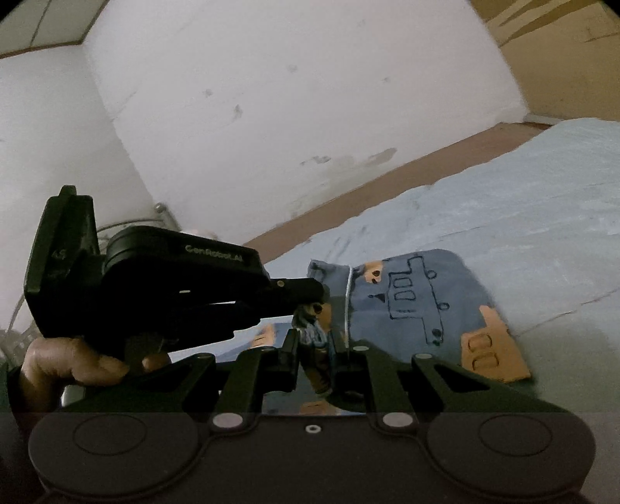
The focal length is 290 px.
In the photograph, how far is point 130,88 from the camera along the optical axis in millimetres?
1498

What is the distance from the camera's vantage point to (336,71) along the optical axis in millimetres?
1195

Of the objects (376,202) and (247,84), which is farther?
(247,84)

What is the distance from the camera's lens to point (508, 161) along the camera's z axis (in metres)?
0.444

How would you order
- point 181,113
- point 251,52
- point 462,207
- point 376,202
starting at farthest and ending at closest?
point 181,113 → point 251,52 → point 376,202 → point 462,207

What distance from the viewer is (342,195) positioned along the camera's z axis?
1457 mm

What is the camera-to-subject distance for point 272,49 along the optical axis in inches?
47.33

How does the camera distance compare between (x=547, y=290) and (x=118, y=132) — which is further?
(x=118, y=132)

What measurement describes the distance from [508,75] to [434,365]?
155.4cm

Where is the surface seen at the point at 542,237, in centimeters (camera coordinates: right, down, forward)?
(25.1, -3.2, 24.3)

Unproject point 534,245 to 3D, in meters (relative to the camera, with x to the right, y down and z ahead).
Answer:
(0.235, -0.023, 0.242)

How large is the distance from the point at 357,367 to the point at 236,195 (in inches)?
69.48

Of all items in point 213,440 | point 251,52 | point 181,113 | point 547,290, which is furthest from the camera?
point 181,113

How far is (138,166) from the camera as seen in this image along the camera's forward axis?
182.6cm

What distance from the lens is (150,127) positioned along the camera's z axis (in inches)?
64.14

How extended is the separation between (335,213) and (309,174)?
0.466m

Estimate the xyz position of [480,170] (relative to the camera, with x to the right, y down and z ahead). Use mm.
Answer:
(338, -196, 494)

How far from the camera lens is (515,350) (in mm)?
156

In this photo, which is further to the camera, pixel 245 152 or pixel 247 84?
pixel 245 152

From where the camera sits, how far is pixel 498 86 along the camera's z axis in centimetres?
97.2

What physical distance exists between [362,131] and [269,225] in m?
0.800

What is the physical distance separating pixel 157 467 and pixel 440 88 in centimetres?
150.9

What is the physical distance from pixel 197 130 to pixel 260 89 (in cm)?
50.2
